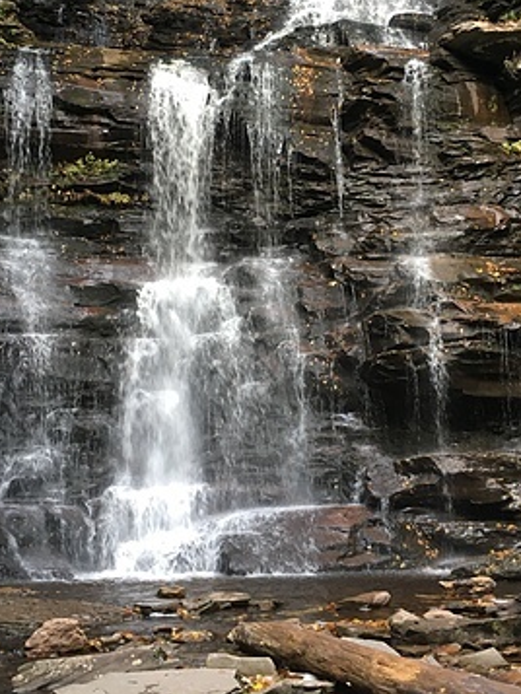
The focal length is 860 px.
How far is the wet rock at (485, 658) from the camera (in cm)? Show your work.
Edge pixels: (454, 665), (502, 654)
Real size ≈ 29.6 cm
Size in the image = sqrt((502 - 454)^2 + (665 - 654)^2) = 49 px
Distance = focal length * real size / size in the image = 860 * 29.6 / 49 = 519.5 cm
